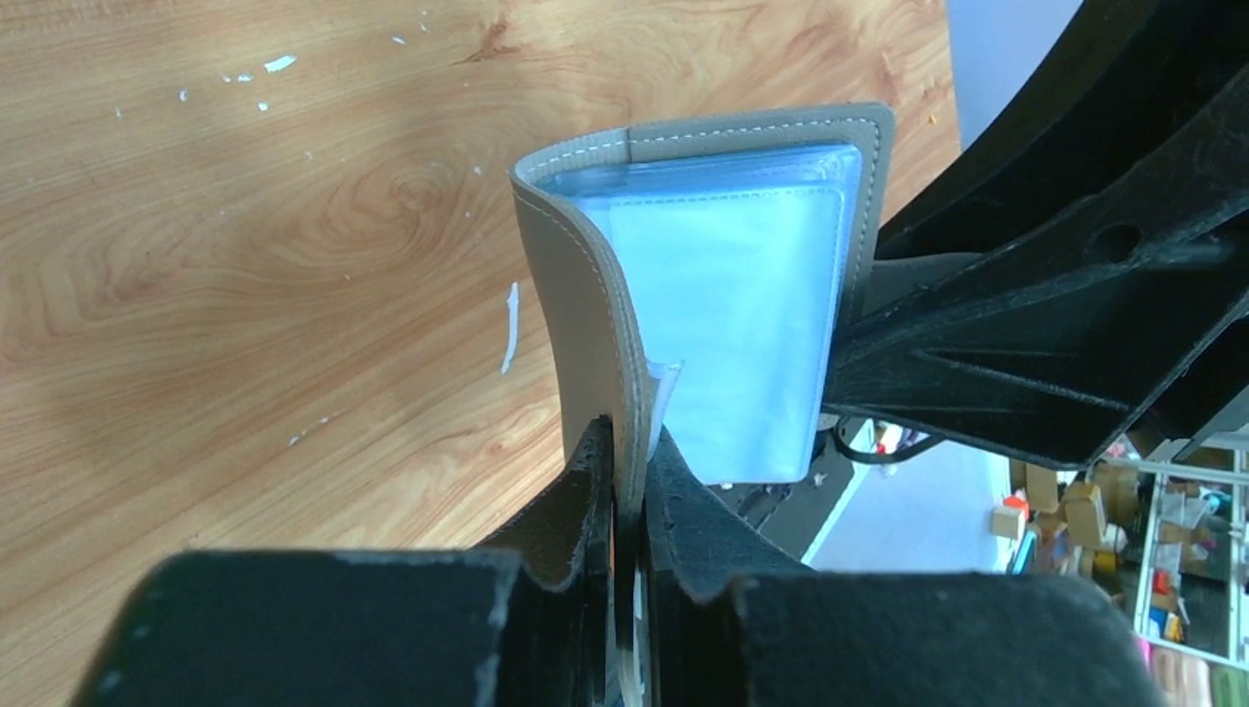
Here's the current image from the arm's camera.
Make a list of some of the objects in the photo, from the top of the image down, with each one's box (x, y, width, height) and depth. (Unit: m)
cardboard box: [990, 505, 37, 36], 0.784 m
cardboard box: [1032, 513, 34, 31], 4.018 m

